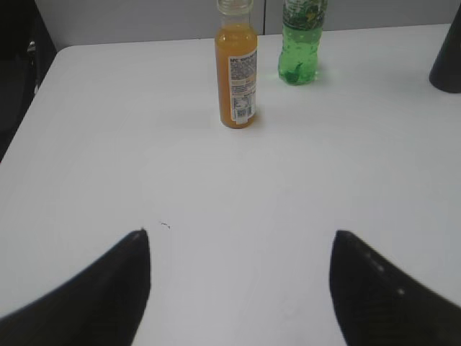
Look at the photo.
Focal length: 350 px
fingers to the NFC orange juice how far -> 344 mm.
